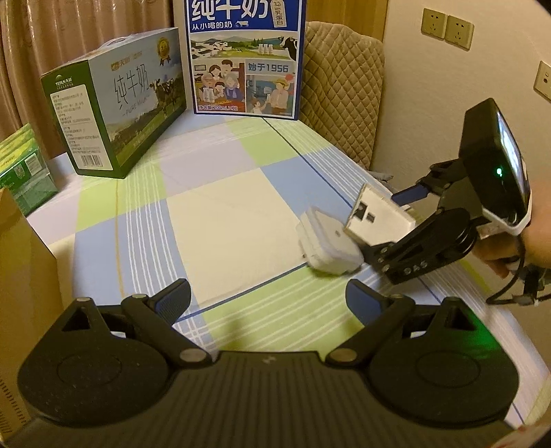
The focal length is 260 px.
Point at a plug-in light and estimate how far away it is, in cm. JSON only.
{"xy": [329, 246], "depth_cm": 22.9}
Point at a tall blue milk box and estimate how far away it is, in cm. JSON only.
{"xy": [244, 59], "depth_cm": 41.8}
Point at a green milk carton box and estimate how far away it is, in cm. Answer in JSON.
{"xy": [113, 114], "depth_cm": 30.4}
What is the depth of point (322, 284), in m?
0.254
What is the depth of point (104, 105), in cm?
27.8
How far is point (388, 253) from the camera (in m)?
0.214
